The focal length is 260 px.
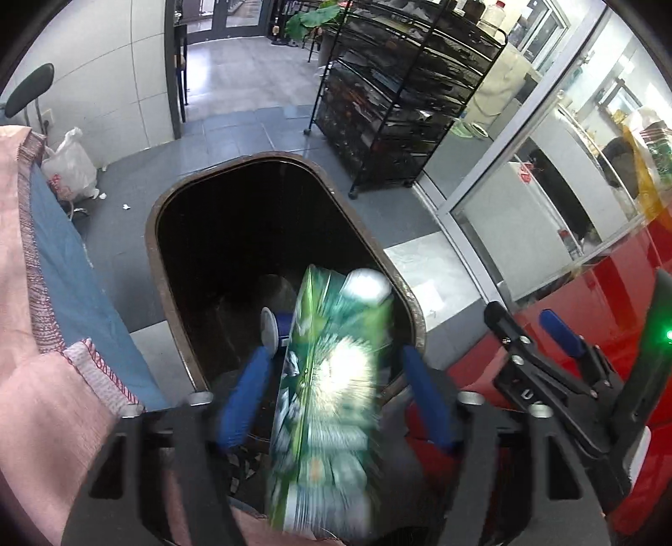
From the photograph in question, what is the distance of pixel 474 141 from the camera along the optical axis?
1667mm

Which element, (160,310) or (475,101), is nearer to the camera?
(160,310)

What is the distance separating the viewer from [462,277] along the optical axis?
999 mm

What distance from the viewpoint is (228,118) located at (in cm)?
108.2

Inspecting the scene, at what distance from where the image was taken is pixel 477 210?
946mm

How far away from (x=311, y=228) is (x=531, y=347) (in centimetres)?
29.2

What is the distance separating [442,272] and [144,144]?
148.5 cm

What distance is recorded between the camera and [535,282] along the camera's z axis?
798 mm

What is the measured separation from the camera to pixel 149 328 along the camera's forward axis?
0.597m

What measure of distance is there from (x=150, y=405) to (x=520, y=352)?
25.6 cm

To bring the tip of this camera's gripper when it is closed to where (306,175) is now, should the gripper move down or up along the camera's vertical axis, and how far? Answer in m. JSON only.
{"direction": "up", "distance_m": 0.162}

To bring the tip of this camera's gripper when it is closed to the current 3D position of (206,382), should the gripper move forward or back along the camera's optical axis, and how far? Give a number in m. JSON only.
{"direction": "forward", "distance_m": 0.042}

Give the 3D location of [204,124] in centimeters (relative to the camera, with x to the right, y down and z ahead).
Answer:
(-69.4, -82.4, 102.7)

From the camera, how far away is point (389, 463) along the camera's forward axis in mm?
629

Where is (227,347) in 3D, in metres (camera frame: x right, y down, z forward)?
(-0.208, 0.122, 0.445)

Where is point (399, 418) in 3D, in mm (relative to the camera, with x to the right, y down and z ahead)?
(190, 419, 698)

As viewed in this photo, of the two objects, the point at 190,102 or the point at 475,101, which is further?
the point at 475,101

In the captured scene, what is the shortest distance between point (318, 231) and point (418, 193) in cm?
96.7

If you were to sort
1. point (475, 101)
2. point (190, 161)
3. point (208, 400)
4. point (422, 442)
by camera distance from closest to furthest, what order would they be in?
point (208, 400) < point (422, 442) < point (190, 161) < point (475, 101)

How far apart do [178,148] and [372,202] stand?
36.99 inches

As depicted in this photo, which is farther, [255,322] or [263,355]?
[255,322]

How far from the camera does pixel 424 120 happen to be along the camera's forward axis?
28.94 inches

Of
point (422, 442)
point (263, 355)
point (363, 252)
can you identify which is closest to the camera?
point (263, 355)

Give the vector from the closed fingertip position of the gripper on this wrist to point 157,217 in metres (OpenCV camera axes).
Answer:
(-0.186, -0.101, 0.082)

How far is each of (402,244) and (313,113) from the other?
30.05 inches

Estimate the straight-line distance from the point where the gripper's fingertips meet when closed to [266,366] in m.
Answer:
0.040

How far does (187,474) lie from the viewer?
0.041 m
